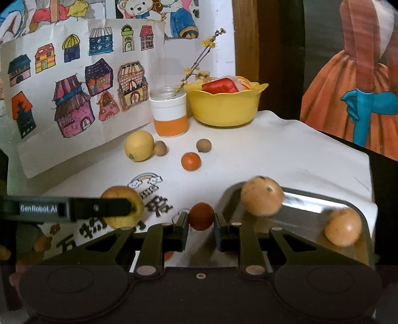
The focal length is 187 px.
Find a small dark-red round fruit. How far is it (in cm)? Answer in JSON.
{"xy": [200, 215], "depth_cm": 13.7}
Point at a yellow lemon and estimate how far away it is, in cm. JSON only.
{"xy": [139, 146], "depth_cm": 31.7}
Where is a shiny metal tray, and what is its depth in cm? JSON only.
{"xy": [311, 206], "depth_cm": 21.6}
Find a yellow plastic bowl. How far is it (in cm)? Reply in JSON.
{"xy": [224, 109], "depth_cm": 38.9}
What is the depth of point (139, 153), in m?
0.32
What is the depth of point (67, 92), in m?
0.25
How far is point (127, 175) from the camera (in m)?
0.31
